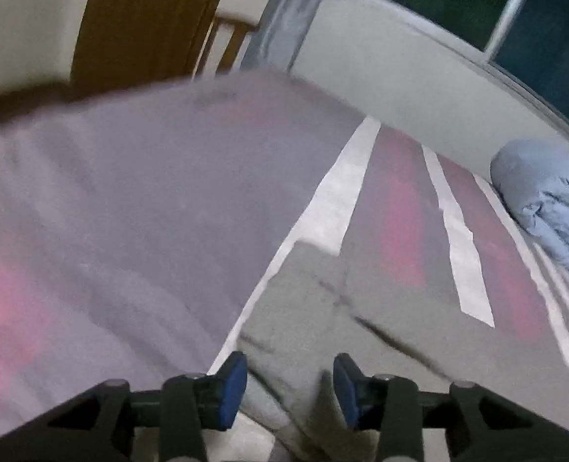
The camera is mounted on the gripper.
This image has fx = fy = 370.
Query: what depth is the striped bedspread at pixel (104, 216) at
(in centimetres)
Result: 27.4 cm
Query: What's the camera depth reading for the surface at (11, 378) (centimetres)?
Result: 14.2 cm
Query: Find the distance between the gray pants at pixel (301, 325) and the camera. (in centimetres)
Result: 24.5 cm
Query: From this vantage point, how far off is the surface at (264, 361) (centimetres)?
Result: 20.9 cm
Query: Report the depth value at the surface at (318, 8). (in centimetres)
Result: 140.8 cm
Query: How much farther away does the surface at (332, 301) sit than the surface at (9, 407) (centimetres)?
Result: 14.9 cm
Query: The surface at (225, 130) is how far from the camera (centimetres)?
Result: 52.0 cm
